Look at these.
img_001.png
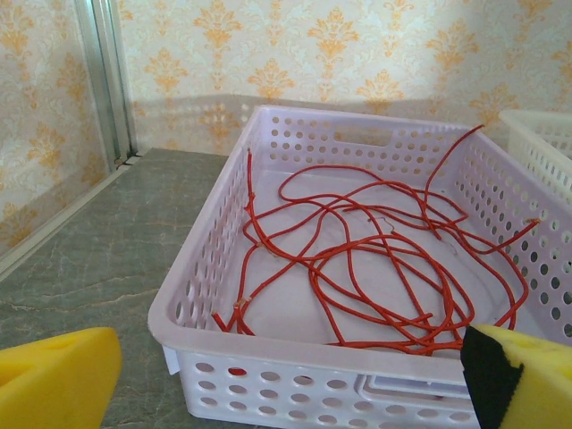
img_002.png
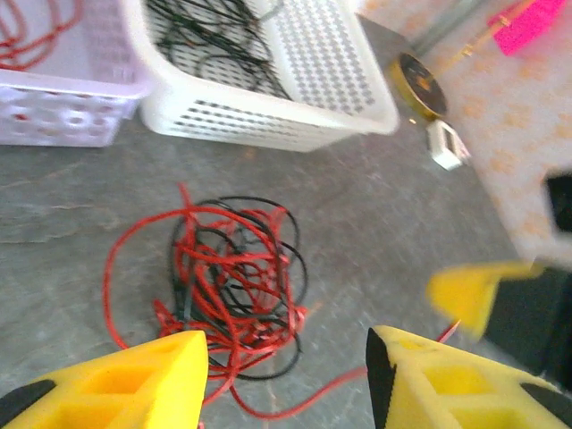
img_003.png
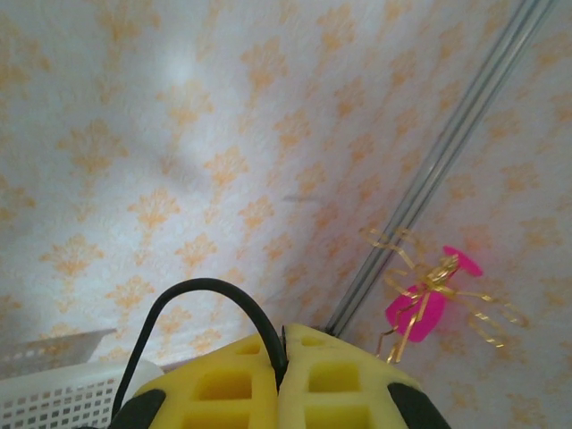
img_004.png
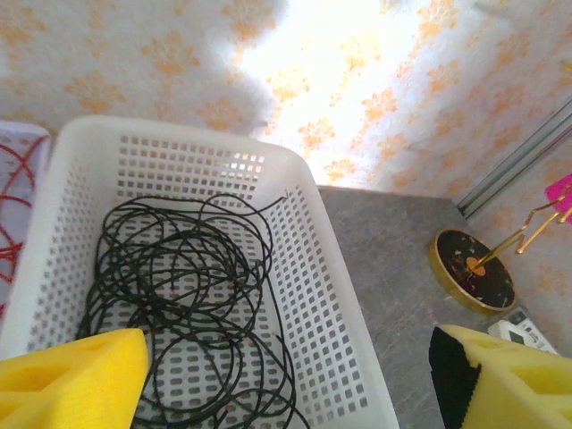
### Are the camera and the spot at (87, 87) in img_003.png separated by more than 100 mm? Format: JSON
{"answer": true}

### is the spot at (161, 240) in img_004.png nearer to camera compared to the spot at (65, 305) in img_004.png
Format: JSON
{"answer": false}

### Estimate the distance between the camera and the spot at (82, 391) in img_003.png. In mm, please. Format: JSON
{"answer_mm": 387}

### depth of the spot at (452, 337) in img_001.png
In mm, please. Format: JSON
{"answer_mm": 245}

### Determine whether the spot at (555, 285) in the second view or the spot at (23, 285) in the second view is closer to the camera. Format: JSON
{"answer": "spot at (555, 285) in the second view"}

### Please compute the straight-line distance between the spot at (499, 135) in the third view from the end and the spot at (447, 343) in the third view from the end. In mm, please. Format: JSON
{"answer_mm": 514}

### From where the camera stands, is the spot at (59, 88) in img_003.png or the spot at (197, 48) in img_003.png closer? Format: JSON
{"answer": "spot at (59, 88) in img_003.png"}

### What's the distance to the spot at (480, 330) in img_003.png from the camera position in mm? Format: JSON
{"answer_mm": 603}

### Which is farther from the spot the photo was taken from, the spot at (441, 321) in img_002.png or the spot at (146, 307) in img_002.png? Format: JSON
{"answer": "spot at (441, 321) in img_002.png"}

